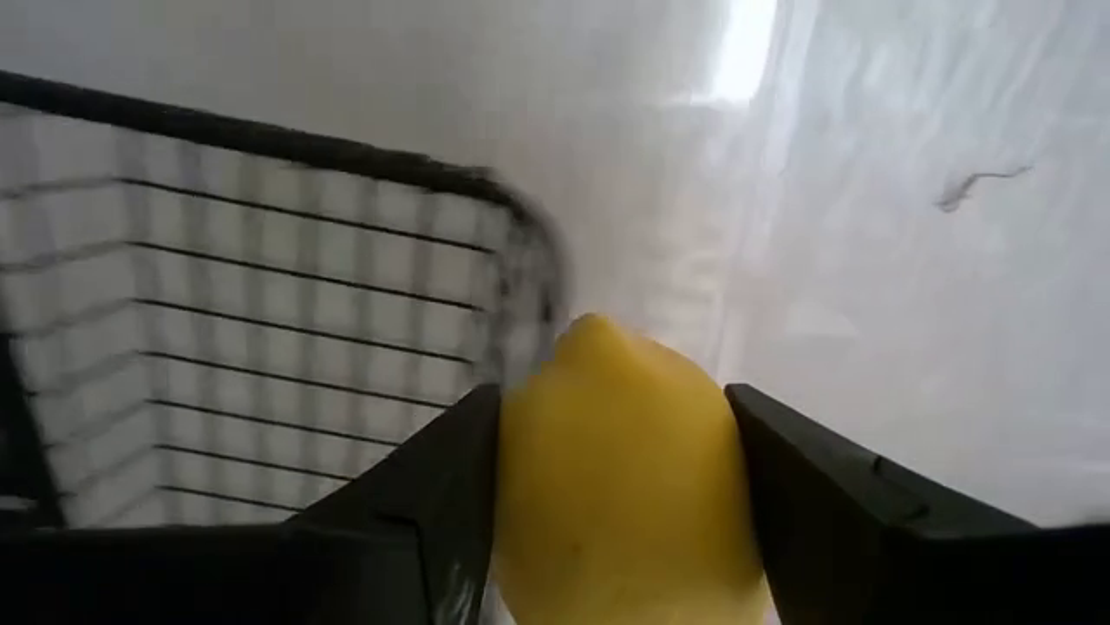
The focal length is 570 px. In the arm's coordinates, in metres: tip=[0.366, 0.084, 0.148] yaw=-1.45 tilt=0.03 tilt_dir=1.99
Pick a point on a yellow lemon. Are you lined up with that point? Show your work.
Yellow lemon: pixel (620, 467)
Going straight down, the gripper lands at: (618, 411)
Offset right in the picture ≈ -0.002 m
Offset up in the picture ≈ 0.004 m
Picture right, in the arm's axes = (cos(yaw), sin(yaw)) = (cos(-1.45), sin(-1.45)) = (0.121, -0.993)
Picture up, in the arm's axes = (-sin(yaw), cos(yaw)) = (0.993, 0.121)
Move = offset right * picture right + offset up * picture up = -0.002 * (0.121, -0.993) + 0.004 * (0.993, 0.121) = (0.004, 0.002) m
Goal = tip + move = (0.366, 0.084) + (0.004, 0.002) = (0.370, 0.086) m
Length of the move = sqrt(0.004^2 + 0.002^2) = 0.004 m
Lined up (within 0.02 m)? 0.004 < 0.02, so yes
